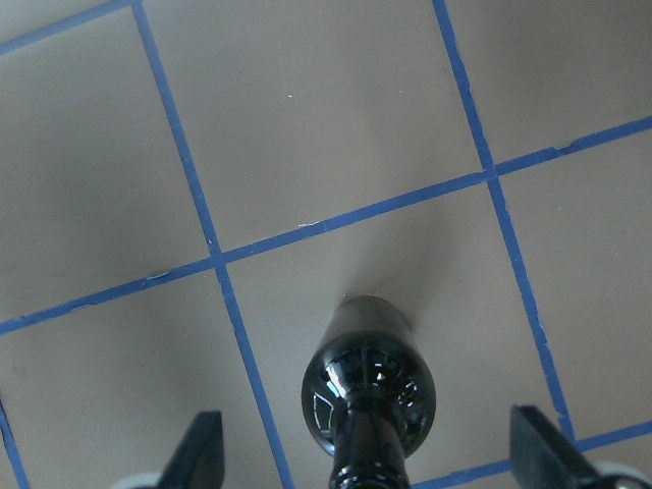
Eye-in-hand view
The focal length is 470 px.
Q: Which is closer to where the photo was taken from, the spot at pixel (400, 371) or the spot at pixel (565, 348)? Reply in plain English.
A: The spot at pixel (400, 371) sits closer.
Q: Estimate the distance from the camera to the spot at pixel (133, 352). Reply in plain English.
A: I'd say 419 millimeters.
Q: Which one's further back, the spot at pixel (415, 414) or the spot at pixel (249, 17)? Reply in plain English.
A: The more distant is the spot at pixel (249, 17).
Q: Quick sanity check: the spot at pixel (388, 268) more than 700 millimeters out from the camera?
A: No.
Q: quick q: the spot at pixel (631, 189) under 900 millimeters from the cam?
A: Yes.
